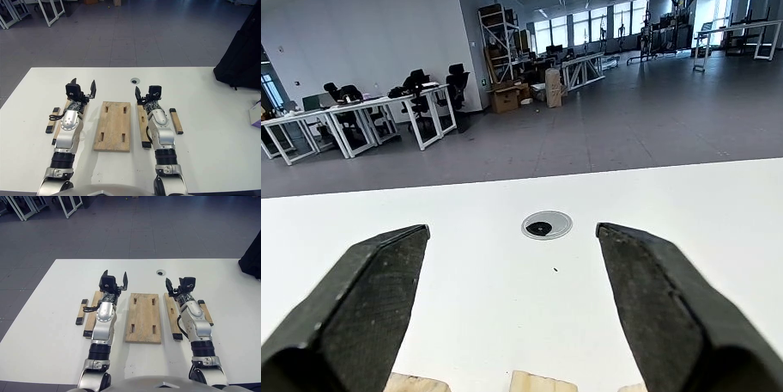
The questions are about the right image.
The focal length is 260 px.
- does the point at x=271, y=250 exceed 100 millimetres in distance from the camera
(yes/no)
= Yes.
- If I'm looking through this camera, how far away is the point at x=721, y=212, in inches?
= 10.6
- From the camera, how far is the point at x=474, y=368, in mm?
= 166
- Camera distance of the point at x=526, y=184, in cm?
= 39.7
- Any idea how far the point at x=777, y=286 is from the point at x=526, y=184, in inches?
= 11.3
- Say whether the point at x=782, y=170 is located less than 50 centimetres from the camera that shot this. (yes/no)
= Yes.
